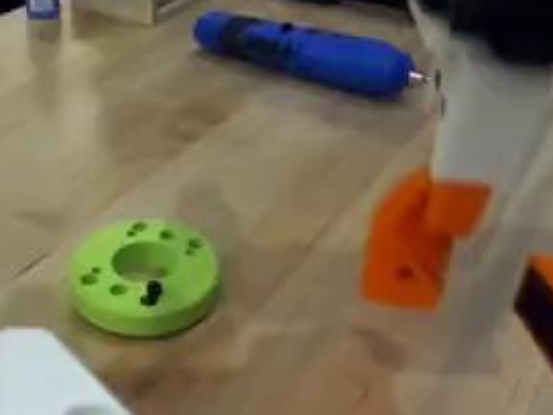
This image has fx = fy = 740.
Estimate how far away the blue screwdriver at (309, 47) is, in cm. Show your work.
Physical span ≈ 4.4 cm
Edges: (303, 79), (313, 29)
Apparent span = √((313 − 303)² + (79 − 29)²) = 51 px
Distance from the camera = focal length × physical span ÷ apparent span = 740 × 4.4 ÷ 51 = 63.8 cm
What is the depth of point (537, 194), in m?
0.532
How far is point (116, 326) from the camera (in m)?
0.402
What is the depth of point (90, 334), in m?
0.410
